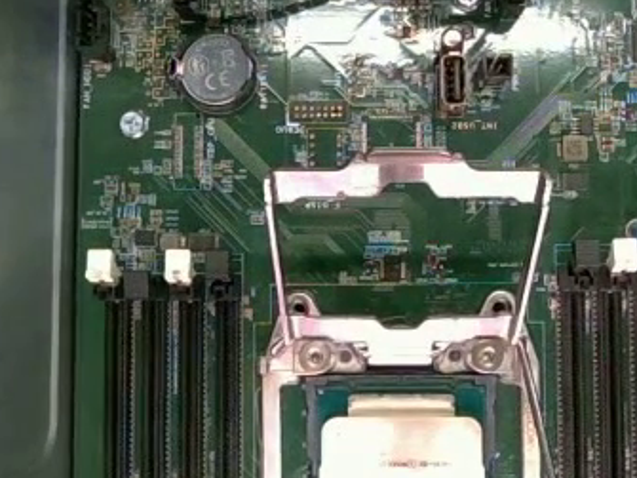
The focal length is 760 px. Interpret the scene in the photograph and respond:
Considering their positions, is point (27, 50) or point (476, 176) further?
point (27, 50)

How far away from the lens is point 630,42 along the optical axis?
209mm

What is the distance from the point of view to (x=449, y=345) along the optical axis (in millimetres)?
203

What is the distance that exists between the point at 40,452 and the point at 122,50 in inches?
4.44

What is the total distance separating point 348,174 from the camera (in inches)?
6.32

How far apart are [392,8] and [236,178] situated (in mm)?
66

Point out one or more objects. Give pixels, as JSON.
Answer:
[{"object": "cpu cover", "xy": [411, 189]}]

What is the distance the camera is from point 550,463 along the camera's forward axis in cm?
20.2

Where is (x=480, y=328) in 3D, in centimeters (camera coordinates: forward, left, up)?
(20.1, -4.3, -2.4)

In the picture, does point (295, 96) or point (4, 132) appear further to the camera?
point (295, 96)

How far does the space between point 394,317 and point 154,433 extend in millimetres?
73

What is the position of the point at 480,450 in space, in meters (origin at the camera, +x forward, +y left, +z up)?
(0.200, -0.043, -0.056)

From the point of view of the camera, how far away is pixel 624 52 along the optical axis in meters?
0.21

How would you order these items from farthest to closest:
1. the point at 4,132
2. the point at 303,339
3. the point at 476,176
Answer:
the point at 303,339 → the point at 4,132 → the point at 476,176

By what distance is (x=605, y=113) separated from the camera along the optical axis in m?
0.21

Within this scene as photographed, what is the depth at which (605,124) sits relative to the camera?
0.21m

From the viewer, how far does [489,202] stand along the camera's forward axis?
20.9 cm

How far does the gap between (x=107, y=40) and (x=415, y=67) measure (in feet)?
0.29
